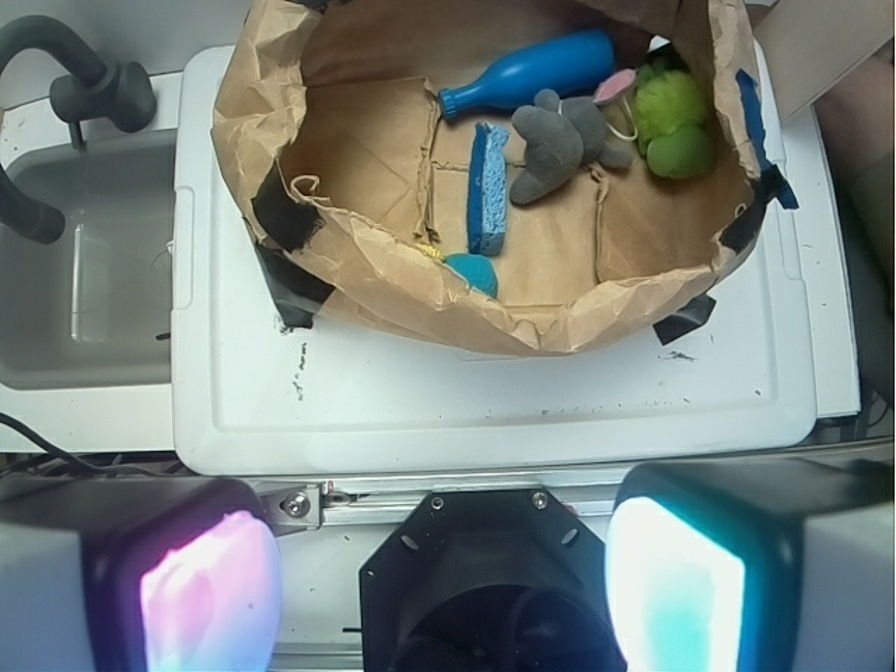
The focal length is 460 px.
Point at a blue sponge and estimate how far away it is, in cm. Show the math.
Location: (487, 188)
Opposite edges: (467, 189), (507, 191)
Size in pixels = √((507 − 467)² + (191 − 189)²) = 40 px
Physical size ≈ 2.3 cm
Depth = focal length × physical size ÷ size in pixels = 460 × 2.3 ÷ 40 = 26.4 cm
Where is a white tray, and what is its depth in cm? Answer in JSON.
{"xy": [464, 408], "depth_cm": 28.0}
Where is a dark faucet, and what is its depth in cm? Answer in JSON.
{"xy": [84, 83], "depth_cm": 28.3}
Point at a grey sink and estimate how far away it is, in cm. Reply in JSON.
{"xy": [84, 266], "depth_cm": 38.9}
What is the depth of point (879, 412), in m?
0.278
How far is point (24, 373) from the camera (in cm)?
34.4
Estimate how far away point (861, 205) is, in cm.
29.0
